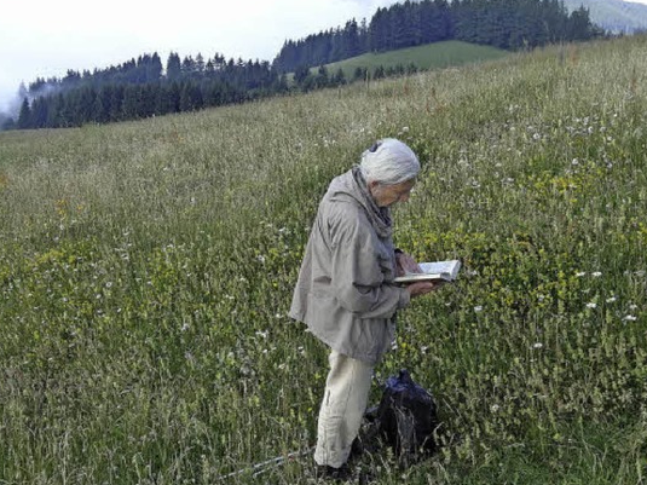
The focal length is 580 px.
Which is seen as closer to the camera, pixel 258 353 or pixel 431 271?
pixel 431 271

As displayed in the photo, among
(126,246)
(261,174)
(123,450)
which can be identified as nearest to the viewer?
(123,450)

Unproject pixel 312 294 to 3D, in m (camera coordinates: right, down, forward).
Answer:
(-0.06, 0.31, 3.39)

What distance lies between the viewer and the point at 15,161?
16.2 meters

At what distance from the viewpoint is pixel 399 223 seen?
6326 mm

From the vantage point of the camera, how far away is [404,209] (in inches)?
260

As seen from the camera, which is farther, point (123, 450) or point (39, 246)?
point (39, 246)

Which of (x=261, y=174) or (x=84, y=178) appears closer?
(x=261, y=174)

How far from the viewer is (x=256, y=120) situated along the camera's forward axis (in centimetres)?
1388

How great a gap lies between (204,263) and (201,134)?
22.8 feet

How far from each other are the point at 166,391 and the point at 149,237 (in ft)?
11.1

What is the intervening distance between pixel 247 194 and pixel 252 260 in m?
2.02

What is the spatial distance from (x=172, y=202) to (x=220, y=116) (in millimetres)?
7388

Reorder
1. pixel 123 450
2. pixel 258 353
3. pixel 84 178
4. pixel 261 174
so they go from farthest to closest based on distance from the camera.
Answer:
1. pixel 84 178
2. pixel 261 174
3. pixel 258 353
4. pixel 123 450

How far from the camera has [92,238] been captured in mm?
8091

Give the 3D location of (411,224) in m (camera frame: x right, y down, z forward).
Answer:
(0.95, -0.20, 6.18)

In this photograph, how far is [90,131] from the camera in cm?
1892

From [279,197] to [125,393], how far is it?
11.9 feet

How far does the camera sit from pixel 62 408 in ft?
15.0

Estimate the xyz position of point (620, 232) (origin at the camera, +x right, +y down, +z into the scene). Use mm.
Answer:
(2472, -81, 4746)

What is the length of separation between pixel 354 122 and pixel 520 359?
22.5ft

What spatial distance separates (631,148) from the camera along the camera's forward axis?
6359mm

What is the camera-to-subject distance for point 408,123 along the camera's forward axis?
30.4 feet
